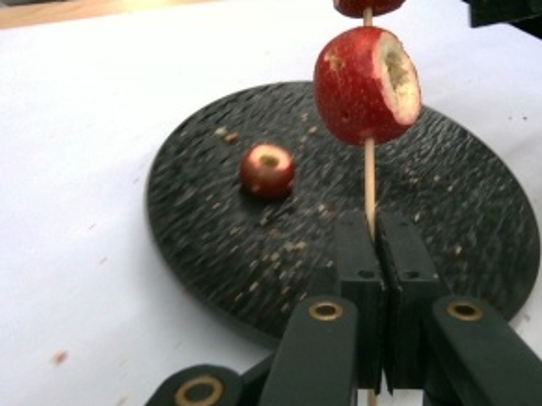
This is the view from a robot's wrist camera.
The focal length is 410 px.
Can you tell whether the red cored fruit at (x=365, y=88) is broader than 4 cm?

nope

Tell me: the red cored fruit at (x=365, y=88) or the dark round plate at (x=243, y=246), which is nearer the camera?

the red cored fruit

